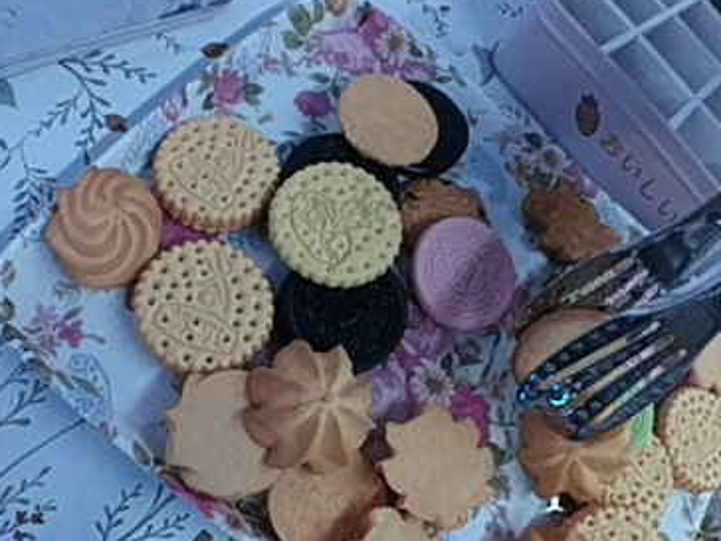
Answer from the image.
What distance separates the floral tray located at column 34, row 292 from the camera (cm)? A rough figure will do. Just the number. 22
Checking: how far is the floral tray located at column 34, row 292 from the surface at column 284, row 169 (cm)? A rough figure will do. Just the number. 10
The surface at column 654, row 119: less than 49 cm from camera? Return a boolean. True
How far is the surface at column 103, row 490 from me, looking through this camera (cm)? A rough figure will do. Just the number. 20
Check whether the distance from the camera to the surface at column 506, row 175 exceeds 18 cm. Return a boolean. True
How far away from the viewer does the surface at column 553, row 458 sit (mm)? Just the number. 225
